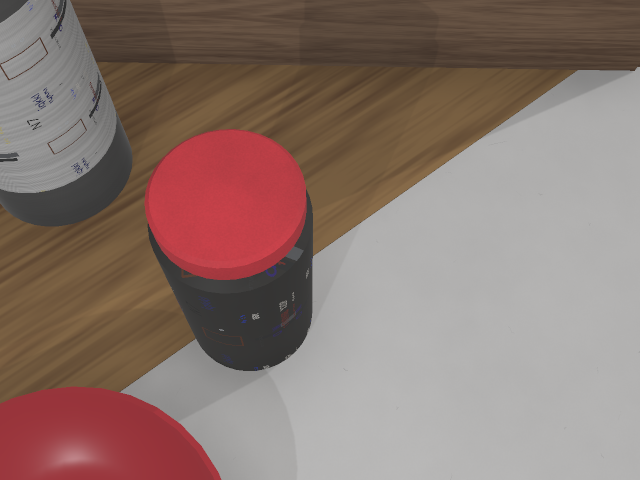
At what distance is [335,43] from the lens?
0.444 meters

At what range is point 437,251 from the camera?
401 mm

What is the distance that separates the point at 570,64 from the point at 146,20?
0.289 m

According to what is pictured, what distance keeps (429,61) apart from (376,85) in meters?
0.041

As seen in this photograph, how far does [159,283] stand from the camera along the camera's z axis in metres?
0.388

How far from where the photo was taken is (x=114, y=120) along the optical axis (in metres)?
0.386

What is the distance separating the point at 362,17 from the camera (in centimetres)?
42.3

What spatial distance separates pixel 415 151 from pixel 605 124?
0.132 metres

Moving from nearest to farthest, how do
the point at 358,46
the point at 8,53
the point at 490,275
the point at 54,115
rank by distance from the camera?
the point at 8,53
the point at 54,115
the point at 490,275
the point at 358,46

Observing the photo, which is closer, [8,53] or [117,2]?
[8,53]

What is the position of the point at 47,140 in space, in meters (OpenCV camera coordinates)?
(-0.139, -0.051, 0.337)

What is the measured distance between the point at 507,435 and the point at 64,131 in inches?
11.07

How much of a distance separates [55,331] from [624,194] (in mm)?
356

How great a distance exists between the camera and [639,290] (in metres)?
0.391

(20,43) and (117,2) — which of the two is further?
(117,2)

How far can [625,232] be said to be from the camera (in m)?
0.409

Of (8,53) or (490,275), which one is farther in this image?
(490,275)

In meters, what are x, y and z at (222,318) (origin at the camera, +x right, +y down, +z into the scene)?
(-0.042, 0.034, 0.286)

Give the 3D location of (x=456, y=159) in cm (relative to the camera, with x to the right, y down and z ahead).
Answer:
(8.9, -5.2, 43.1)

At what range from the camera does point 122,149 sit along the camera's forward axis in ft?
1.322

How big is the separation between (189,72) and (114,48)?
0.170 feet

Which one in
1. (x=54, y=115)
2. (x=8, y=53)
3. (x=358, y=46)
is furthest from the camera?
(x=358, y=46)

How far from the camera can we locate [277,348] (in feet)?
1.106
